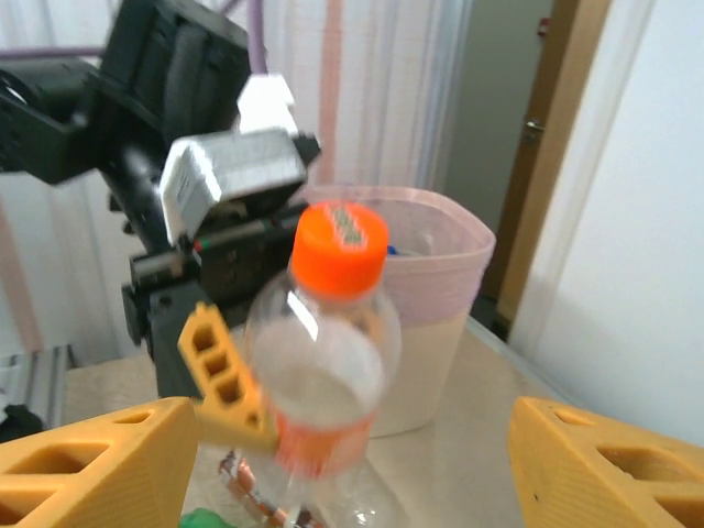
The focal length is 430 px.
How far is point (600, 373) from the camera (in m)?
0.748
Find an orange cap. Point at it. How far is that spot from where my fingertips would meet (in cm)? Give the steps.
Where the fingertips would meet: at (352, 417), depth ≈ 9.4 cm
Orange cap: at (341, 244), depth ≈ 13.1 cm
Forward = object depth - fingertip depth = 13.1 - 9.4 = 3.7 cm
Right of the fingertips ≈ -0.3 cm
Down from the fingertips ≈ -3.9 cm
Straight-line distance = √(forward² + right² + down²) = √(3.7² + (-0.3)² + (-3.9)²) = 5.4 cm
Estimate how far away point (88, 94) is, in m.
0.223
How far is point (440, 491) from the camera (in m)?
0.552
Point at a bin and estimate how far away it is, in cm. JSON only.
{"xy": [443, 244], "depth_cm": 65.9}
